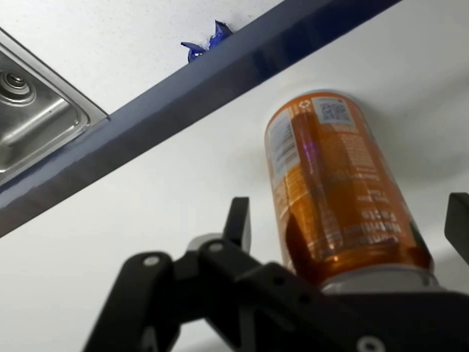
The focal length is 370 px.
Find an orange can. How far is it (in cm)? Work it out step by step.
Location: (337, 177)
Opposite edges: (280, 235), (394, 180)
Size in pixels = sqrt((394 - 280)**2 + (235 - 180)**2) = 127 px
Physical size ~ 5.3 cm
Depth = focal length * physical size / size in pixels = 370 * 5.3 / 127 = 15.4 cm
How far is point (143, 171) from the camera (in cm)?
20.4
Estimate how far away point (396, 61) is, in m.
0.180
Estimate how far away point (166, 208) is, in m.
0.225
